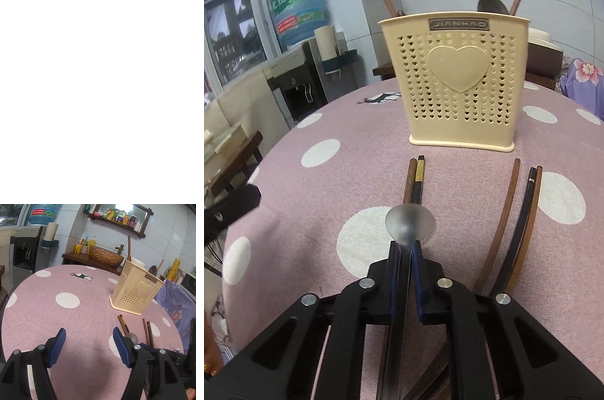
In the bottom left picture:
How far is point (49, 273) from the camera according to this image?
0.344 meters

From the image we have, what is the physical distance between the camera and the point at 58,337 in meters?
0.088

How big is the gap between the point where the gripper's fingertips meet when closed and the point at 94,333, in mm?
75

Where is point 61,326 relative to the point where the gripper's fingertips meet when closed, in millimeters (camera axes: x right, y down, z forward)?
(-65, 11, 50)

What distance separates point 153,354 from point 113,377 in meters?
0.106

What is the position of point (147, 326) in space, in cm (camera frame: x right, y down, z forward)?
(18.0, 8.4, 28.9)

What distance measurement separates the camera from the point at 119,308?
305 mm

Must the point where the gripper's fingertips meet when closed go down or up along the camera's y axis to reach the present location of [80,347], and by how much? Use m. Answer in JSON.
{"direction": "down", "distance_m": 0.046}

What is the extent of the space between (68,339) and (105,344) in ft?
0.260

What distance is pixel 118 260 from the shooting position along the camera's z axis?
82.0 centimetres

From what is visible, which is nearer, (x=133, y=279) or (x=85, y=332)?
(x=85, y=332)

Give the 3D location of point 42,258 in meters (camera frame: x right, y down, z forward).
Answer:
(-0.509, -0.414, 0.680)

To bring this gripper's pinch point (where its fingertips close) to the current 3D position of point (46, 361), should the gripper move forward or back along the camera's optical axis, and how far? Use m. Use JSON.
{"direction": "back", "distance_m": 0.074}

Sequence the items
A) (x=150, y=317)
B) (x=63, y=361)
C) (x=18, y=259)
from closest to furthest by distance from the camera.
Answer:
(x=63, y=361) < (x=150, y=317) < (x=18, y=259)

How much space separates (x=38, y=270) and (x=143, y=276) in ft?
2.878

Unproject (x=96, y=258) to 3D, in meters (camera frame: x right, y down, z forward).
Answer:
(-0.002, -0.416, 0.808)

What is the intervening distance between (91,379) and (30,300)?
0.758ft

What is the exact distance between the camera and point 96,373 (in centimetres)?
12.5

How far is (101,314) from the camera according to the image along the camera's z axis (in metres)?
0.258

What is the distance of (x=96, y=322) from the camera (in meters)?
0.225

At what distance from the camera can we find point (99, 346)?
0.174 m

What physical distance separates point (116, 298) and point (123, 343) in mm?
215

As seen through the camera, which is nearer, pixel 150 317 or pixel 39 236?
pixel 150 317

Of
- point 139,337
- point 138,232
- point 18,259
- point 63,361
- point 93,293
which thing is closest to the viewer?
point 63,361

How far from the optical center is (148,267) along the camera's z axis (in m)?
1.153

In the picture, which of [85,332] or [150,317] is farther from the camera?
[150,317]

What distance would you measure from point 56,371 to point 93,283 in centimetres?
35.5
